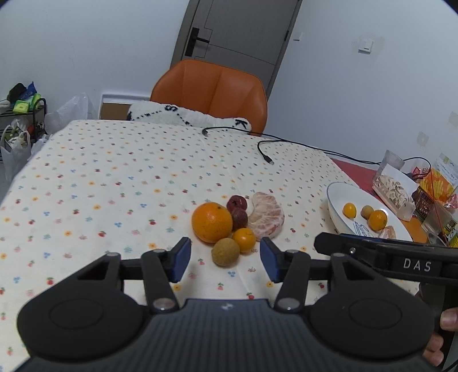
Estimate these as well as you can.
**How broad is the brown round fruit? (in meters)**
0.028 metres

**Which is closer: the brown round fruit, the white cushion?
A) the white cushion
B) the brown round fruit**
B

**Which of these two is further from the camera: the orange chair, the tissue box?
A) the orange chair
B) the tissue box**
A

